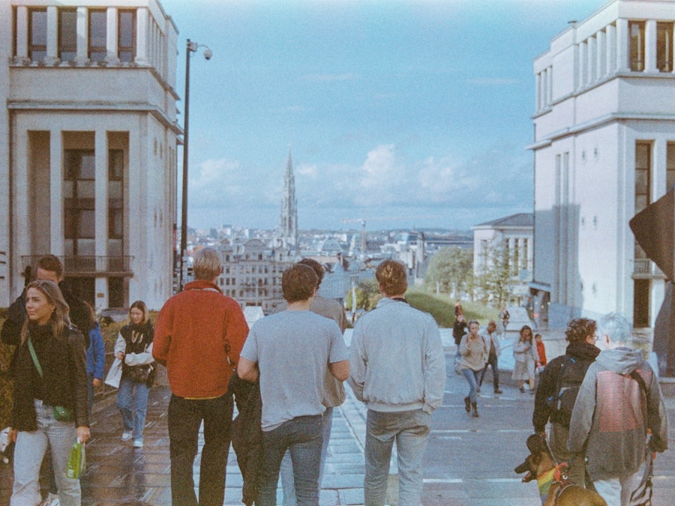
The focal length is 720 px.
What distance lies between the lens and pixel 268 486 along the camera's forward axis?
451 centimetres

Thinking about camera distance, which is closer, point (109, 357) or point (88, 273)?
point (109, 357)

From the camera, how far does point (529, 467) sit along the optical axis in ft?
15.9

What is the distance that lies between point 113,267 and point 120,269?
29 cm

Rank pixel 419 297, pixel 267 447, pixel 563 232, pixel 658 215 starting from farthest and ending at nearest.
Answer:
pixel 419 297
pixel 563 232
pixel 658 215
pixel 267 447

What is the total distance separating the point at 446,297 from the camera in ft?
255

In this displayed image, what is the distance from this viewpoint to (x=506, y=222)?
77.6 m

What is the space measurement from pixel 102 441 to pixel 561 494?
214 inches

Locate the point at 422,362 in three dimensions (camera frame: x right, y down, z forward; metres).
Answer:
(0.56, 0.72, 4.75)

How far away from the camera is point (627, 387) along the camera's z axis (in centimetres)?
456

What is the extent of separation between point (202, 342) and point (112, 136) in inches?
1105

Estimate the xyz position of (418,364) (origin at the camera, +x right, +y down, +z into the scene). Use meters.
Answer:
(0.53, 0.74, 4.73)

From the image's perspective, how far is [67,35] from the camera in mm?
29785

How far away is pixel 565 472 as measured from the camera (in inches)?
191

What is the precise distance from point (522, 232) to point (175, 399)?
74.0m

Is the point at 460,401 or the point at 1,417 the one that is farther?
the point at 460,401

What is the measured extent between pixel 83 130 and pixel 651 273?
27651 millimetres

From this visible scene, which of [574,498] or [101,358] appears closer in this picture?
[574,498]

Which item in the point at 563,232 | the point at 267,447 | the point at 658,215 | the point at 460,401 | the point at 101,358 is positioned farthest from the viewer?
the point at 563,232

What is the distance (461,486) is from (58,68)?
2787 centimetres

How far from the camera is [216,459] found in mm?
4964

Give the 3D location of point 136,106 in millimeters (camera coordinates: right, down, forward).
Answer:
(-8349, -6117, 29659)

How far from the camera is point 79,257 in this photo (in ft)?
97.8
